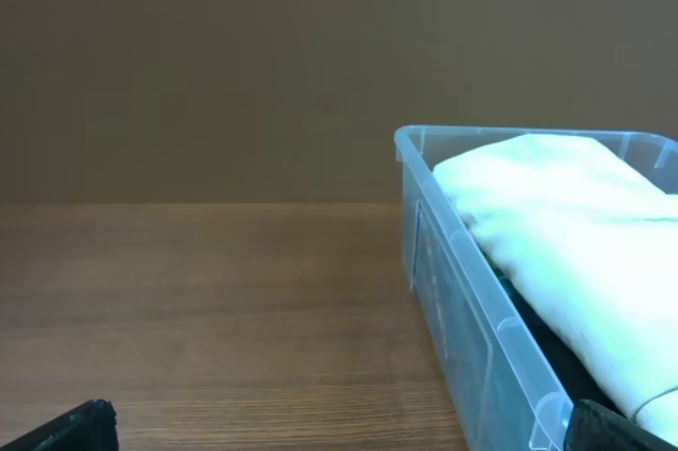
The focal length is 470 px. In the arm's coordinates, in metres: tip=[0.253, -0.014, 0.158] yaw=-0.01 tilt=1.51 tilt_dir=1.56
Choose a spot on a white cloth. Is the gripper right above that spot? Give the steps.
White cloth: at (661, 281)
Spot straight below the gripper: below the picture
Gap right in the picture ≈ 0.165 m
Gap up in the picture ≈ 0.136 m
Picture right, in the arm's axes = (cos(yaw), sin(yaw)) = (cos(-0.01), sin(-0.01)) = (1.000, -0.010)
Picture up, in the arm's axes = (-sin(yaw), cos(yaw)) = (0.010, 1.000)
Move = gap right × picture right + gap up × picture up = 0.165 × (1.000, -0.010) + 0.136 × (0.010, 1.000) = (0.166, 0.134) m
Goal = tip + move = (0.253, -0.014) + (0.166, 0.134) = (0.419, 0.120) m
Distance to move = √(0.166² + 0.134²) = 0.213 m
Lined up (within 0.02 m)? 0.213 ≥ 0.02, so no
